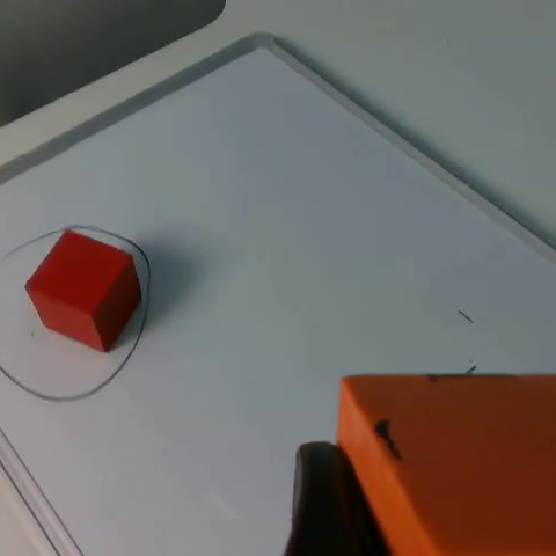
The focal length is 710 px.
Q: Vertically in the frame, which direction is the thin drawn circle from the red cube seen at [82, 290]: down or up?
A: down
Q: Horizontally in the photo, is the path from the whiteboard seen at [314, 254] to the thin drawn circle to the right or to the left?
A: left
Q: Which horizontal direction should the red cube seen at [82, 290] be moved so that it is in the centre of the image, not off to one side?
A: right
